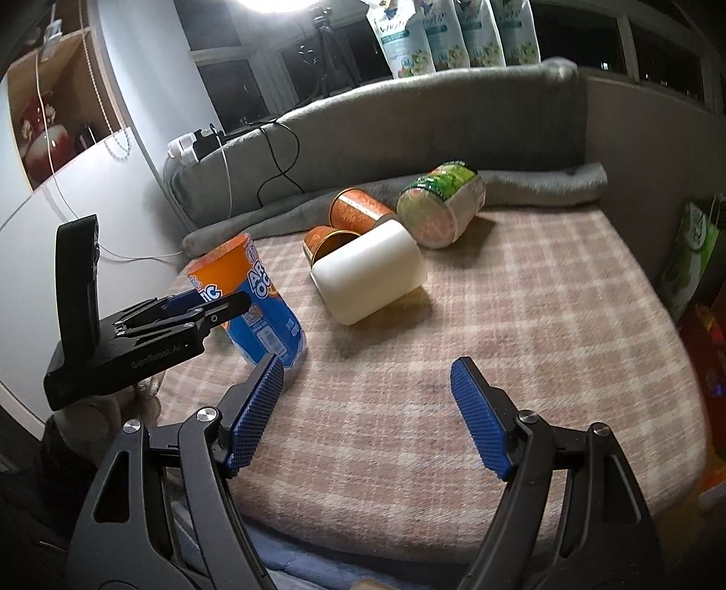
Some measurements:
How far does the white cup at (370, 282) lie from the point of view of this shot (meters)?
~0.244 meters.
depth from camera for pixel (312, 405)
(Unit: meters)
~0.221 meters.
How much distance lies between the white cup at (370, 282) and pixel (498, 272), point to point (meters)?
~0.138 meters.
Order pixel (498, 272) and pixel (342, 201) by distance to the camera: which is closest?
Pixel (498, 272).
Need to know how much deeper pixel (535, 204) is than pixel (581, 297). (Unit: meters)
~0.112 meters.
